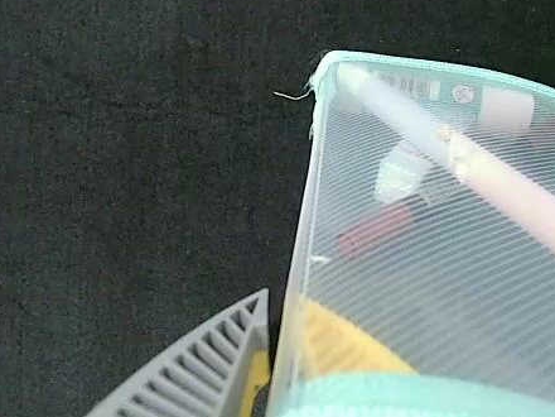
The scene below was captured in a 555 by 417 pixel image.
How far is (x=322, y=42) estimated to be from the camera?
0.311m

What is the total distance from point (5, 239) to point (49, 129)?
62mm

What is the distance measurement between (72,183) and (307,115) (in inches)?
5.09

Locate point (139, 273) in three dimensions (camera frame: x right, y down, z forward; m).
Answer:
(-0.072, 0.034, 0.305)

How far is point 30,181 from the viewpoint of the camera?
0.311 meters

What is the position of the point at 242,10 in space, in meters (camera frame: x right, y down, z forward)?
(-0.019, -0.107, 0.314)

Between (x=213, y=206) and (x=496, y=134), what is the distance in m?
0.145

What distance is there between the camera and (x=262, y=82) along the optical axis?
311mm

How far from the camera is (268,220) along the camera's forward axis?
0.304m

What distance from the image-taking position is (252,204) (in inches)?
12.02

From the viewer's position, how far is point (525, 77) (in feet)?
1.004

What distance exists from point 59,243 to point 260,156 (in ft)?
0.376

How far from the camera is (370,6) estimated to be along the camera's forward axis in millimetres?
312

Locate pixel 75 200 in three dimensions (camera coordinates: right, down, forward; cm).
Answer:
(-10.6, -0.4, 30.9)

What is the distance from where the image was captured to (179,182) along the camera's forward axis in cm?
30.8

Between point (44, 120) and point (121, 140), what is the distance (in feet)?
0.139

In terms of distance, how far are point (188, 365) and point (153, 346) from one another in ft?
0.663

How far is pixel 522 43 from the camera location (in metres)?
0.307
